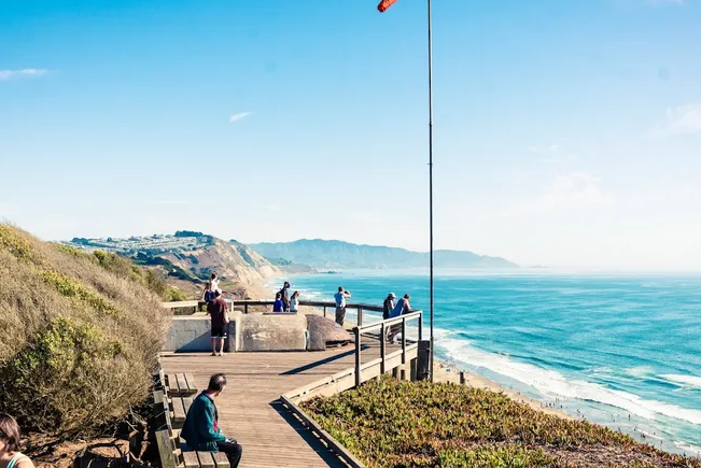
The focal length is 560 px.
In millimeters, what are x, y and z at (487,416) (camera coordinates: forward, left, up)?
(10844, -2668, -3576)

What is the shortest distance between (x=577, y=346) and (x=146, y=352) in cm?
4167

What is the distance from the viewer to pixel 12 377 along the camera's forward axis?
275 inches

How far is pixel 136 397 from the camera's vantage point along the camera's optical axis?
7688 mm

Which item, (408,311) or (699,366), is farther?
(699,366)

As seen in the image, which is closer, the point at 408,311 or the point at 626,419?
the point at 408,311

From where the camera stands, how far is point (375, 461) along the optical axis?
26.7 ft

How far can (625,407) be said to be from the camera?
2536 centimetres

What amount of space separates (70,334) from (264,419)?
3573 mm

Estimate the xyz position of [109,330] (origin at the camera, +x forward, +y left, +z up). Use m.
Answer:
(8.16, 3.50, -1.41)

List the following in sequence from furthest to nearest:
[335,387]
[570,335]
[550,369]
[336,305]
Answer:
[570,335]
[550,369]
[336,305]
[335,387]

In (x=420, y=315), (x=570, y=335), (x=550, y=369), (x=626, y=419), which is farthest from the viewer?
(x=570, y=335)

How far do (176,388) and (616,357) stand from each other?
38612 mm

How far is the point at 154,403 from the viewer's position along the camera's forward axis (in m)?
7.40

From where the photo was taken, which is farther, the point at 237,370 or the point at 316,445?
the point at 237,370

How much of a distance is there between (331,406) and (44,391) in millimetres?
5345

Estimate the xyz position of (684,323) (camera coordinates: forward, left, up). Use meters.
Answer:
(62.37, -37.42, -10.05)

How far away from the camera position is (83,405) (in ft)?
23.2

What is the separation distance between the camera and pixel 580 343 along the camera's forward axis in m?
46.2

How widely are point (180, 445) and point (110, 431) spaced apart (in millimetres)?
1781

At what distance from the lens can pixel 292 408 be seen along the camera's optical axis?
991 cm

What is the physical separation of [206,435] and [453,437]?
4721 millimetres

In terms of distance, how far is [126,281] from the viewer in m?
14.8
